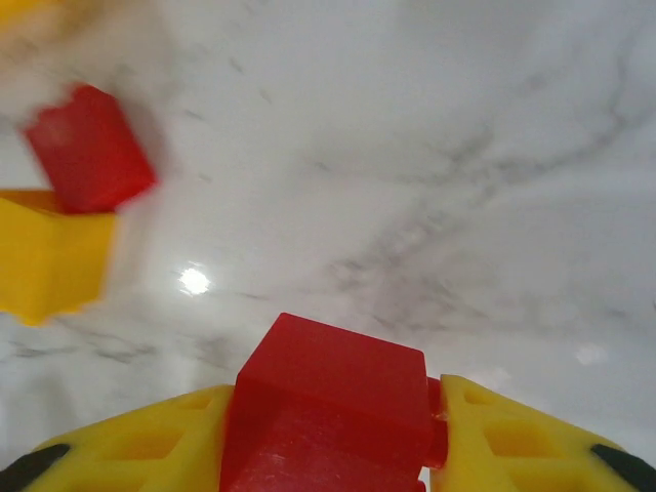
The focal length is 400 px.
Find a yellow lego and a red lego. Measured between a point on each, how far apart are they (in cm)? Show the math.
Yellow lego: at (53, 251), depth: about 13.4 cm
Red lego: at (89, 154), depth: about 13.9 cm
Difference across the image: about 3.5 cm
Depth difference = 13.9 - 13.4 = 0.5 cm
Straight-line distance = sqrt(difference across the image^2 + depth difference^2) = sqrt(3.5^2 + 0.5^2) = 3.5 cm
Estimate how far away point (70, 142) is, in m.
0.139
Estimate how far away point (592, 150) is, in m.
0.122
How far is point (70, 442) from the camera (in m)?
0.065
